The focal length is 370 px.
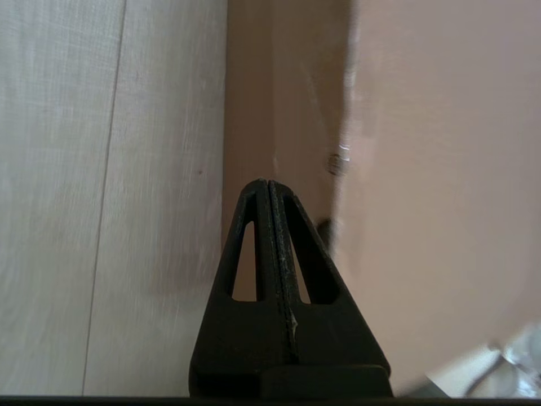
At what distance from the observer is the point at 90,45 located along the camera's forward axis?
0.243 m

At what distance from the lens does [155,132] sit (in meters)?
0.274

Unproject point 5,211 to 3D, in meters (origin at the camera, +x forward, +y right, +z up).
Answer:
(0.247, -0.192, -0.006)

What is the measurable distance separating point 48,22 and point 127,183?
4.61 inches

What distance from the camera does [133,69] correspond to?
263 mm

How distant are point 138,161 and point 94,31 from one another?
0.306 ft

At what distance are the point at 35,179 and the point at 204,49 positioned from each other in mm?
160

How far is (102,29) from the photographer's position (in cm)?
24.3

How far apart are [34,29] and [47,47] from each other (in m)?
0.012

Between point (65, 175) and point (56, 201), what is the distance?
2.1 centimetres

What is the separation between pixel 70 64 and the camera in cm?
24.1

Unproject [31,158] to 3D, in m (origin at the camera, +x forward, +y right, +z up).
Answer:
(0.251, -0.175, 0.032)

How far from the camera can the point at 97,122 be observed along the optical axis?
26.7 centimetres

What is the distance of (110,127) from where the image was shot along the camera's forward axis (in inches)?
10.60

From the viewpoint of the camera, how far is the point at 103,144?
271mm

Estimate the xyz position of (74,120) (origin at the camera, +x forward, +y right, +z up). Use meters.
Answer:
(0.258, -0.145, 0.061)

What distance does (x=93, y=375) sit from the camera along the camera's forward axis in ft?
0.947
